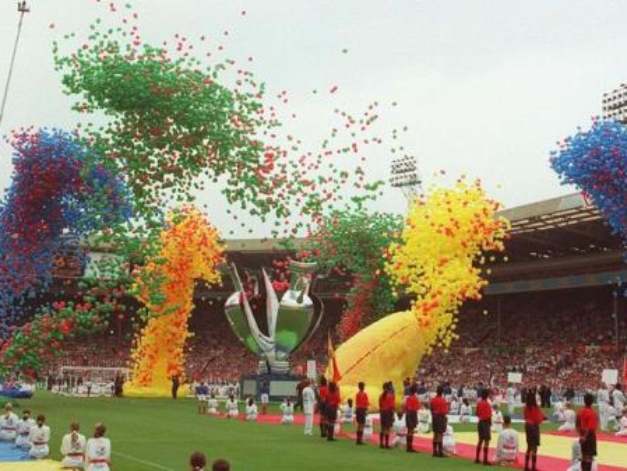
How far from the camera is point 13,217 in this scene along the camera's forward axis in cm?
3186

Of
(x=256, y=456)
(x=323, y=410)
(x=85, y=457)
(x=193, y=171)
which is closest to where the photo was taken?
(x=85, y=457)

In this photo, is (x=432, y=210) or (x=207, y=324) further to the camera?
(x=207, y=324)

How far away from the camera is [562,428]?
996 inches

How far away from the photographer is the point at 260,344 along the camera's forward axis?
36992 millimetres

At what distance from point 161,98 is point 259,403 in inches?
520

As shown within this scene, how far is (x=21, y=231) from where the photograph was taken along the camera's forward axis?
3204 centimetres

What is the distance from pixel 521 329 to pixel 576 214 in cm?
1682

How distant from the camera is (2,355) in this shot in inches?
1169

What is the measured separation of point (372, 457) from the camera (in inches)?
694

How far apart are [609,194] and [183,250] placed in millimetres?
18535

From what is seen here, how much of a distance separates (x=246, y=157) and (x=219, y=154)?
146cm

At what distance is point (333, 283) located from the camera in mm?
66609

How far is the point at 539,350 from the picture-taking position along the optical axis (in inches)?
2164

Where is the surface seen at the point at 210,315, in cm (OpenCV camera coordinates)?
(-843, 650, 7288)

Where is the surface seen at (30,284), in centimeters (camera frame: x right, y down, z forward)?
(-1030, 178, 3260)

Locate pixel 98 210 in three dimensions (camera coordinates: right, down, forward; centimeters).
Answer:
(-719, -84, 2992)

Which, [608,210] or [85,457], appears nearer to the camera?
[85,457]

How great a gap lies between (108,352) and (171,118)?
41.3 m

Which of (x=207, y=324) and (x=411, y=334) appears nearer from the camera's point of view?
(x=411, y=334)

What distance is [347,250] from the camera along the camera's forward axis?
140 feet

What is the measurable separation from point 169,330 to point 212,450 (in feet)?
68.8

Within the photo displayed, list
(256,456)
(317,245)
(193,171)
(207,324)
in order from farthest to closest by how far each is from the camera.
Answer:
(207,324) → (317,245) → (193,171) → (256,456)
